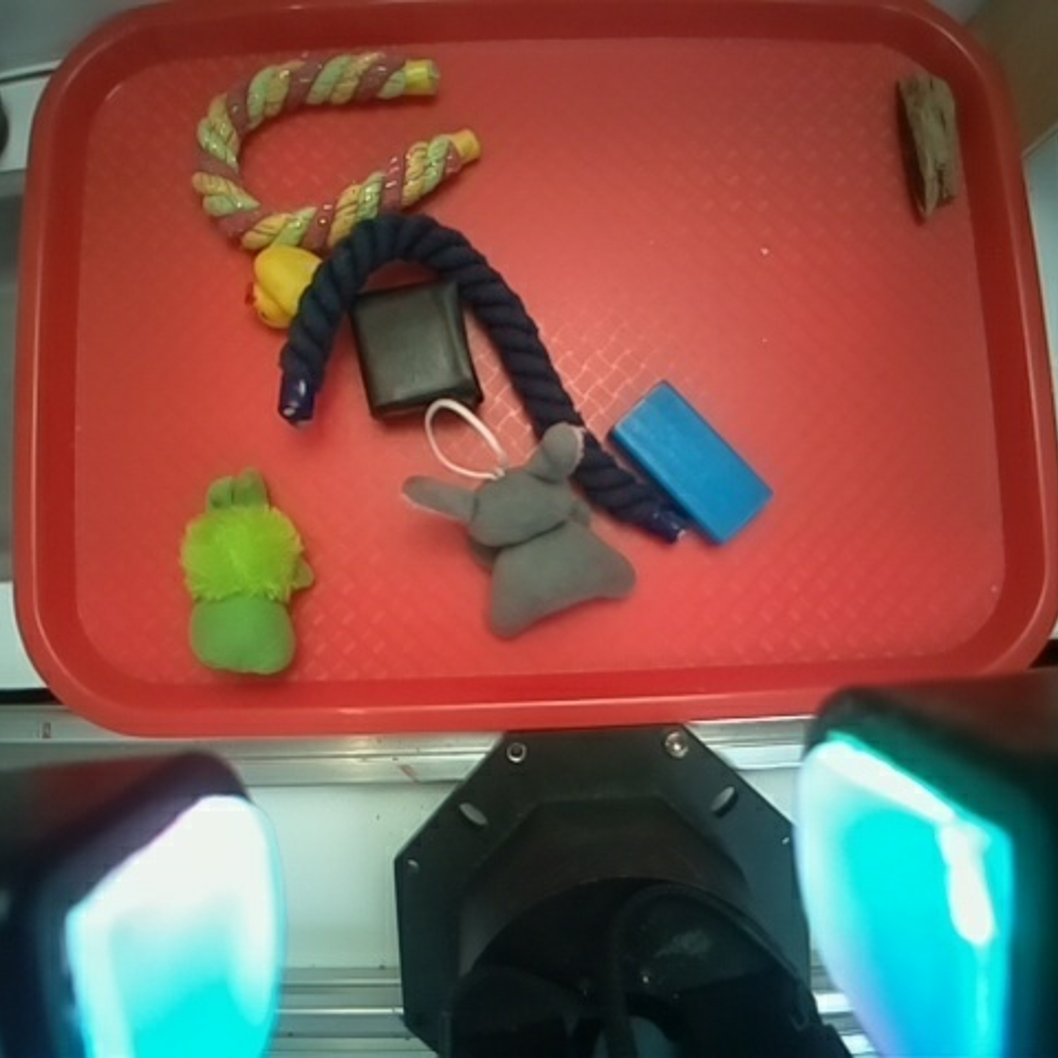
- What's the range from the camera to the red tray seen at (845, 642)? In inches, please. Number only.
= 11.2
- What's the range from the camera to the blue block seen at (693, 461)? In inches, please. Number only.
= 10.7
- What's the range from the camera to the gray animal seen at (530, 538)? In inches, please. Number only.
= 9.9
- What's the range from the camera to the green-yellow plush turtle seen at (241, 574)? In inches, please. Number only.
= 9.8
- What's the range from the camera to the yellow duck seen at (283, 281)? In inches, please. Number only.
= 10.3
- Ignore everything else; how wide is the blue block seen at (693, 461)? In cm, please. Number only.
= 3.0
